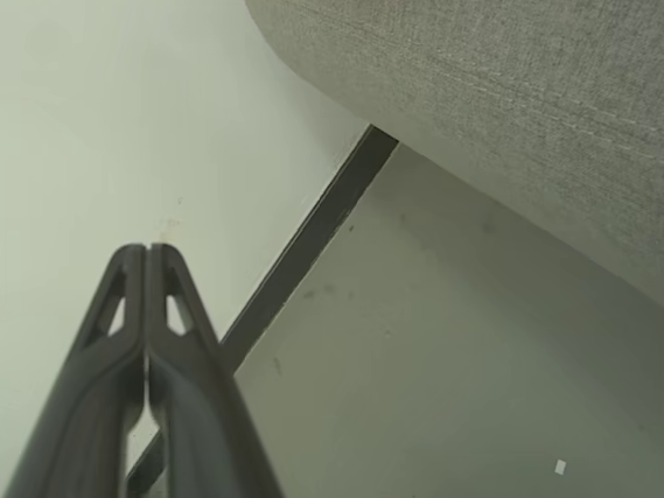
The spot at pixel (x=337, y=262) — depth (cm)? 73.5 centimetres
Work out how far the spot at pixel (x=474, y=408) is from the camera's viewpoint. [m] 0.567 metres
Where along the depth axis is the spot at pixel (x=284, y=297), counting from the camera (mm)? 773 millimetres
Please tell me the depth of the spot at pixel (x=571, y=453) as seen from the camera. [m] 0.506 metres
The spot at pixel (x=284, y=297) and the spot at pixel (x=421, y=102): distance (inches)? 20.0 inches
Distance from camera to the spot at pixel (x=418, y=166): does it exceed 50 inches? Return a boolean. false
